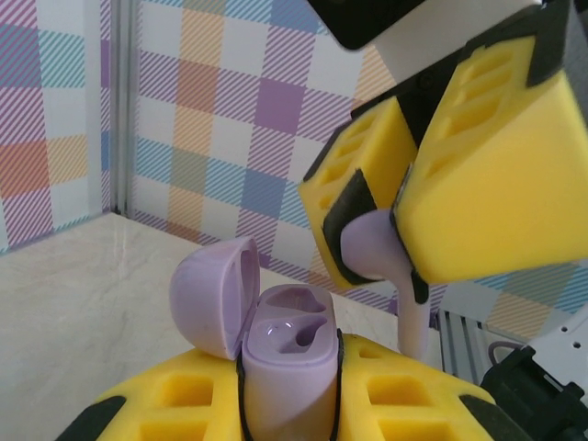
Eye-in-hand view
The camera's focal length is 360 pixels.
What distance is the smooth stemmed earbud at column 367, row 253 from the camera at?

0.068 meters

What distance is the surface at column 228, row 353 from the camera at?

0.069 meters

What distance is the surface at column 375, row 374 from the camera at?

0.067 meters

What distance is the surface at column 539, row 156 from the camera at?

0.060 meters

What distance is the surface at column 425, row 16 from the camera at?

0.125 meters

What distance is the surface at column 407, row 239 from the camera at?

0.062 meters

